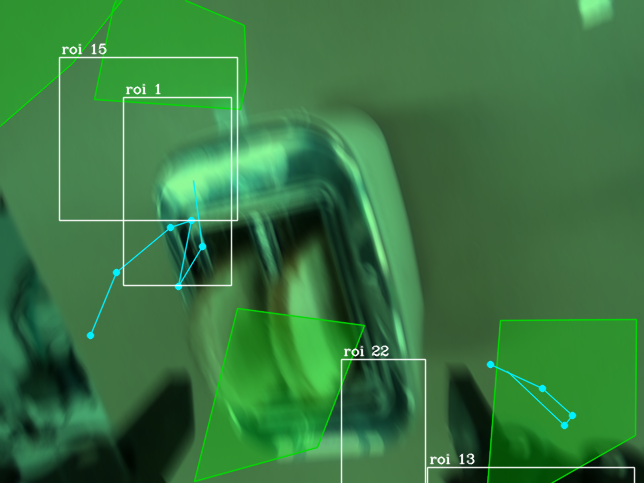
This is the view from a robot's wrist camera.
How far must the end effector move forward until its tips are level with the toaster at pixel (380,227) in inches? around 4.7 in
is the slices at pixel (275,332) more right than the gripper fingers no
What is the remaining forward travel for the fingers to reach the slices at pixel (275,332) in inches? around 3.6 in
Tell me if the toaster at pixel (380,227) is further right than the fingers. yes
